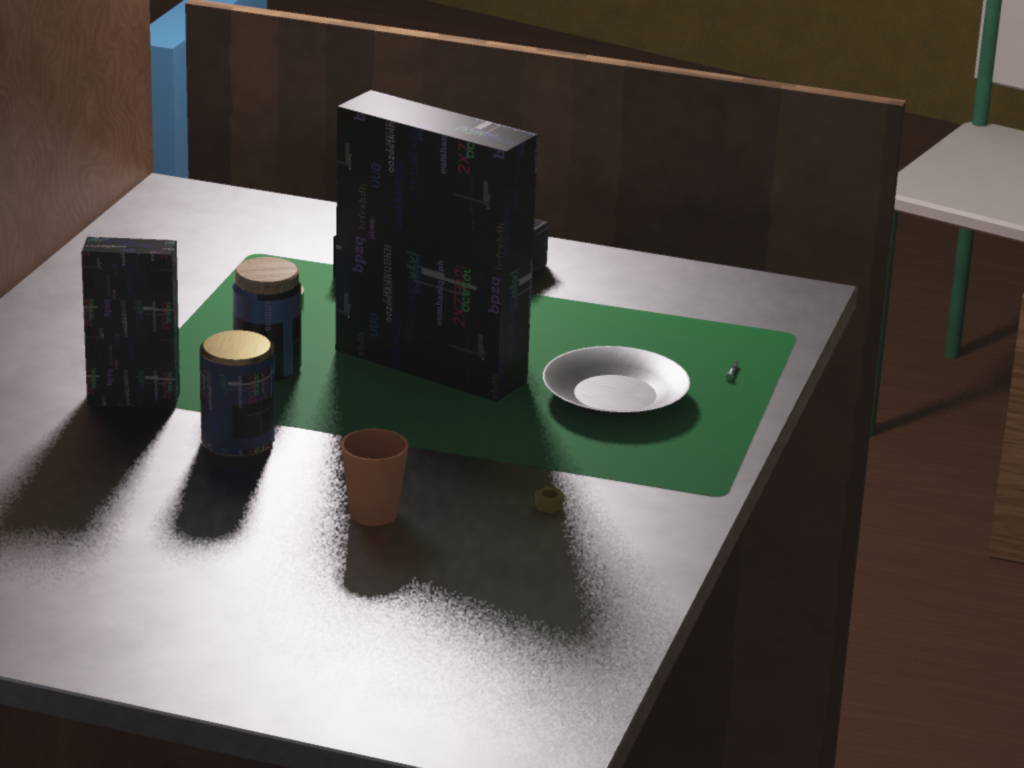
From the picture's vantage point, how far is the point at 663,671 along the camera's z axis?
2.414m

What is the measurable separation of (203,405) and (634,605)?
1.665 ft

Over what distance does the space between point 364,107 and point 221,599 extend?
60.4 centimetres

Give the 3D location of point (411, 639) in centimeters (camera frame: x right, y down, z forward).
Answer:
(-9.0, 22.8, 242.7)

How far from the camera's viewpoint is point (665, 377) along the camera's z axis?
2.889 metres

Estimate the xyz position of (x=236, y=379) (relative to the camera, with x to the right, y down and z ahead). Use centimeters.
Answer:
(-27.2, -0.4, 267.7)

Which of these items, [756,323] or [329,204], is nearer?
[756,323]

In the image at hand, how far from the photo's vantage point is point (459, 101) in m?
3.359

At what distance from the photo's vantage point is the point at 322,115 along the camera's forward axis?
3427mm

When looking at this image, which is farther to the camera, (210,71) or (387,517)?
(210,71)

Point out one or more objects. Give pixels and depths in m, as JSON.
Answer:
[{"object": "box", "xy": [434, 243], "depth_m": 2.816}]

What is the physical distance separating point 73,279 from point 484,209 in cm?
57.5

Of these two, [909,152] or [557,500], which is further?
[909,152]

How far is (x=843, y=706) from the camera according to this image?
3968 millimetres

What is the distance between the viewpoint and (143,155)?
11.007 ft

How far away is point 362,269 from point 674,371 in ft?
1.145

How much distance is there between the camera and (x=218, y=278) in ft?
10.189

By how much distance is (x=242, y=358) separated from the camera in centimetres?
267.4
